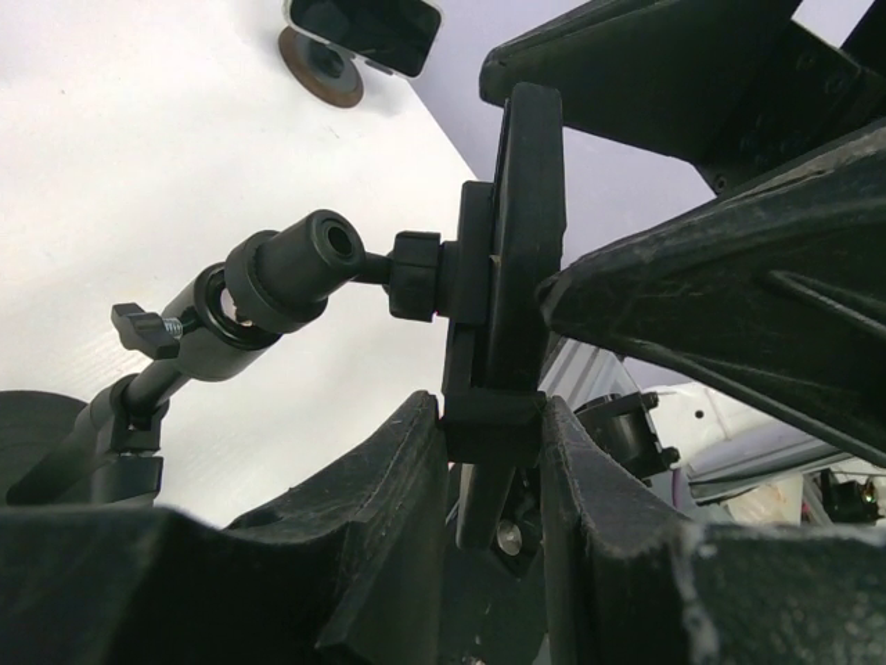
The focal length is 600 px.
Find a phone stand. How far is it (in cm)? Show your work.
Location: (323, 69)
Endpoints: (279, 50), (363, 92)
Size in pixels = √((363 - 279)² + (92 - 50)²) = 94 px
Physical size ≈ 8.7 cm
Distance from the camera = focal length × physical size / size in pixels = 600 × 8.7 / 94 = 55.5 cm
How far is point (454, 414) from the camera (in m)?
0.13
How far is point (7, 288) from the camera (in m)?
0.32
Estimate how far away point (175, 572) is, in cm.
3.7
